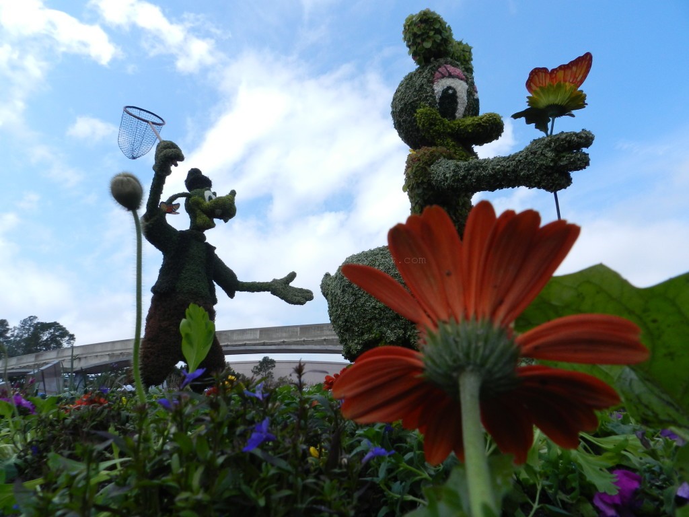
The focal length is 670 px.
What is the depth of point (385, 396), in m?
0.58
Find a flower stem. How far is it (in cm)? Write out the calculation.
Position in the image: (138, 316)
Edge pixels: (136, 210), (141, 403)
Apparent span = sqrt((141 - 136)^2 + (403 - 210)^2) = 193 px
True span: about 20.0 cm
Distance from the camera = focal length * true span / apparent span = 670 * 20.0 / 193 = 69.4 cm
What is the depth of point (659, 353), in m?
0.59
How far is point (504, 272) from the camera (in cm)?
57.2
